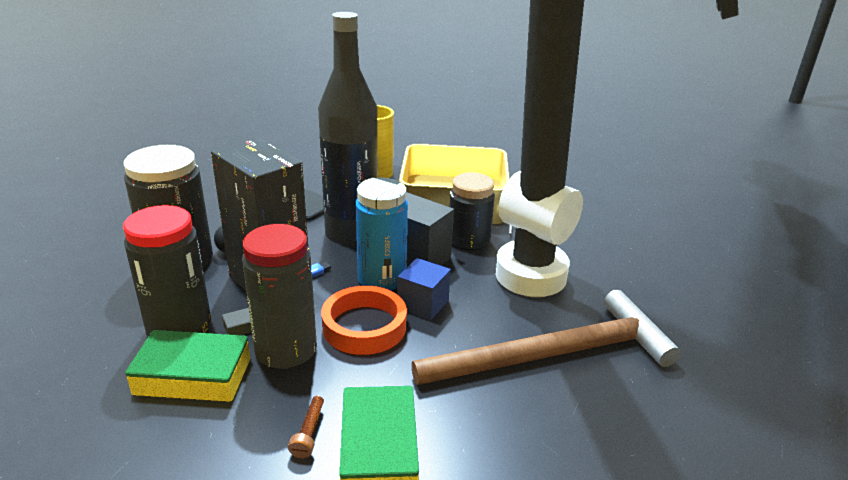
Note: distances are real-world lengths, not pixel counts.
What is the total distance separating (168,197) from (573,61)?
0.482 m

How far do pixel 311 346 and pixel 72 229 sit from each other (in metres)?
0.457

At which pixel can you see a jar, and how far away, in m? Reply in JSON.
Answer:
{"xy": [381, 232], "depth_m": 0.756}

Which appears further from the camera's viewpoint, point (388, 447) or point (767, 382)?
point (767, 382)

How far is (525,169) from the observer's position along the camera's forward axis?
745 millimetres

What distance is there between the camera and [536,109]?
694 millimetres

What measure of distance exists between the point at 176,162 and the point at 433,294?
34.1 centimetres

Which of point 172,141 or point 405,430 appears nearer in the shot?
point 405,430

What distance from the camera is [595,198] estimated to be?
1.046 m

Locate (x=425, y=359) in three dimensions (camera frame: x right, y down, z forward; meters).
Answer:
(0.002, 0.123, 0.667)

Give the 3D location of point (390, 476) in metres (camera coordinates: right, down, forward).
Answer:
(-0.028, 0.198, 0.544)

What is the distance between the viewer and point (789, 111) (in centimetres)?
144.1

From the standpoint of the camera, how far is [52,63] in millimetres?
1578

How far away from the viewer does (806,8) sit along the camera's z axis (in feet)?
8.104

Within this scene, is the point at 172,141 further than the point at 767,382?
Yes

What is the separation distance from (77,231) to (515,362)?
639 millimetres

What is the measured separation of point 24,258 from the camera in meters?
0.847

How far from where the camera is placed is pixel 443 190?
0.940 metres
